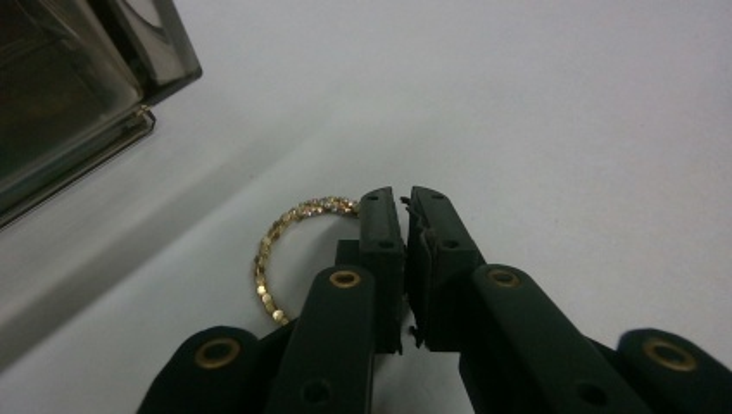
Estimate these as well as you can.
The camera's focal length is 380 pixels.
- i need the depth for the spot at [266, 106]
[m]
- Close to 0.138 m.
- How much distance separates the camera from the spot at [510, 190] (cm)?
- 12.4 cm or so.
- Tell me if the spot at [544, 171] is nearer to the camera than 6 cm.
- no
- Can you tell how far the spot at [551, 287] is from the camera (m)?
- 0.109 m, roughly.
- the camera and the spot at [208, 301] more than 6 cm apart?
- yes
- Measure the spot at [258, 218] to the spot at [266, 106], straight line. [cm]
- ~4.6 cm
